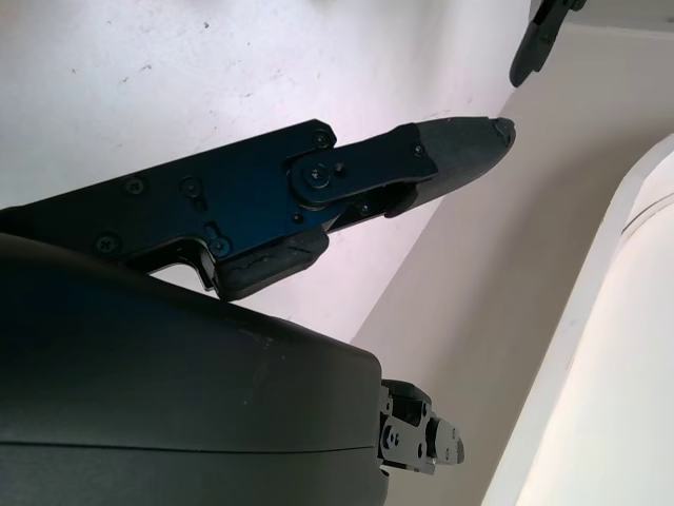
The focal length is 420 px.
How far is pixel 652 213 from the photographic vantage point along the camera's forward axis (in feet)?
3.249

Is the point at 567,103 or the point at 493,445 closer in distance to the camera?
the point at 493,445

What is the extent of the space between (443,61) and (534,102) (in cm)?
57.1

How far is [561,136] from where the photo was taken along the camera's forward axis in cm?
98.0

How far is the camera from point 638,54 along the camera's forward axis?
3.613 ft

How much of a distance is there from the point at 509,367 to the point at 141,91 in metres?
0.716

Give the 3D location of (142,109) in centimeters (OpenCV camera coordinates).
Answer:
(-12.0, -8.6, 24.3)

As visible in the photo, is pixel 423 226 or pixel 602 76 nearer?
pixel 423 226

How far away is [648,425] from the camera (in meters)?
0.724

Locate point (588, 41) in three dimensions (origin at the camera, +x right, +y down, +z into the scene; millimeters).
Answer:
(677, -593, 1145)

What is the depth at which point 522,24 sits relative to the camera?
799mm

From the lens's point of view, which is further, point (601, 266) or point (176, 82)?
point (601, 266)

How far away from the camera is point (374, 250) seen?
0.622 m

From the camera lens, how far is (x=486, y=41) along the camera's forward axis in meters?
0.666

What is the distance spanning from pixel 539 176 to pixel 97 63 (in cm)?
90.5

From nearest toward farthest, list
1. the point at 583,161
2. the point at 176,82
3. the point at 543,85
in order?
the point at 176,82 → the point at 583,161 → the point at 543,85

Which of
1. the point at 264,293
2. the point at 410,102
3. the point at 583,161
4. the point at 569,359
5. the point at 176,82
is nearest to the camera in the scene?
the point at 176,82

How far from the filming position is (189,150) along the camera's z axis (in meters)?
0.281

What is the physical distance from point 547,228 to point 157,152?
813mm

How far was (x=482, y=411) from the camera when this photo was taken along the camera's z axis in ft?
2.327

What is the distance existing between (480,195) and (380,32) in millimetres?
529

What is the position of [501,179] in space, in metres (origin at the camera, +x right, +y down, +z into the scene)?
(0.338, -0.162, 0.897)

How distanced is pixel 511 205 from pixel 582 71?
516 mm
